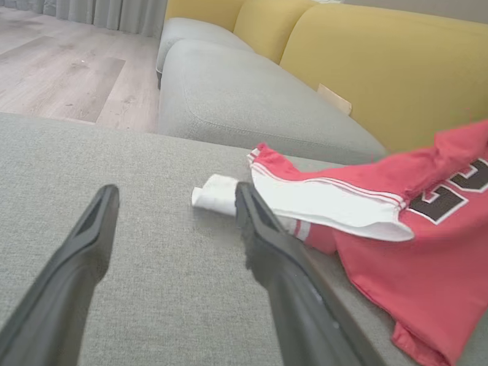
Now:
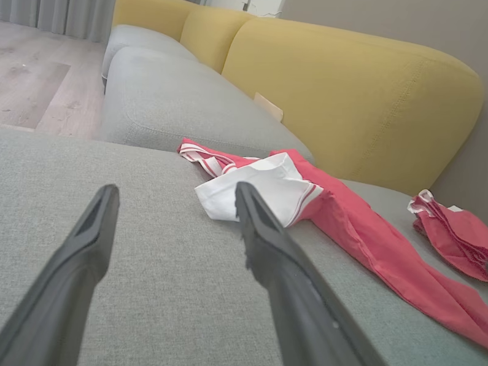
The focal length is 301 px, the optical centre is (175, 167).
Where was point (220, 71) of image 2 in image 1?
[278, 62]
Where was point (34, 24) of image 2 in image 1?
[90, 21]
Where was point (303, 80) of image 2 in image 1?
[376, 71]
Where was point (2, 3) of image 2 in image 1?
[62, 2]
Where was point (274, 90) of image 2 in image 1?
[340, 82]
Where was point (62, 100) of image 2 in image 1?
[119, 94]
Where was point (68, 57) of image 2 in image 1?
[123, 52]
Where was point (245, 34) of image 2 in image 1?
[306, 22]
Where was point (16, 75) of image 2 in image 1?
[76, 71]
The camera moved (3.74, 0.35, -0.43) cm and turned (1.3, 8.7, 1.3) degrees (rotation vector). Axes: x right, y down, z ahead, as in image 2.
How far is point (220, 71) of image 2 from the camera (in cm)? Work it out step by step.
Same point in image 1: (278, 62)
Lens distortion: small
With the camera's turn undone = (278, 62) rotated by (-1.3, -8.7, -1.3) degrees = (226, 72)
Parallax in x = 226 − 220 = 6 px, too small to triangulate
Estimated depth ≈ 176.2 cm
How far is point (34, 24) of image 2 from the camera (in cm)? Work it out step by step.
Same point in image 1: (90, 21)
Lens distortion: small
With the camera's turn undone = (90, 21) rotated by (-1.3, -8.7, -1.3) degrees = (36, 24)
Parallax in x = 36 − 34 = 2 px, too small to triangulate
Estimated depth ≈ 328.7 cm
